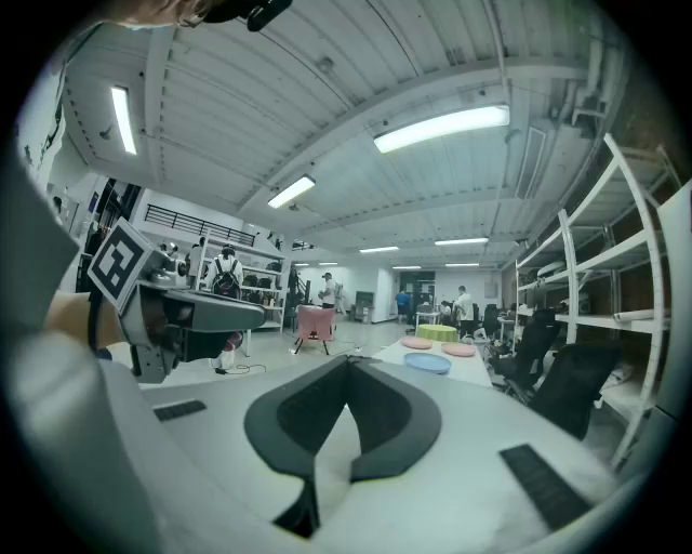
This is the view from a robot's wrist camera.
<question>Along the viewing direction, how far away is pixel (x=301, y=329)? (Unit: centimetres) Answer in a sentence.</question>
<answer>I'd say 272 cm.</answer>
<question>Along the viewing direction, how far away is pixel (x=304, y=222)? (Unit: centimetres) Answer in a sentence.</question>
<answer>I'd say 436 cm.</answer>
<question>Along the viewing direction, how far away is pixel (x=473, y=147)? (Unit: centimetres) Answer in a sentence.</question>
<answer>I'd say 137 cm.</answer>
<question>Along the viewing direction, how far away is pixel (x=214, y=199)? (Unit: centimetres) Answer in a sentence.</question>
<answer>I'd say 306 cm.</answer>
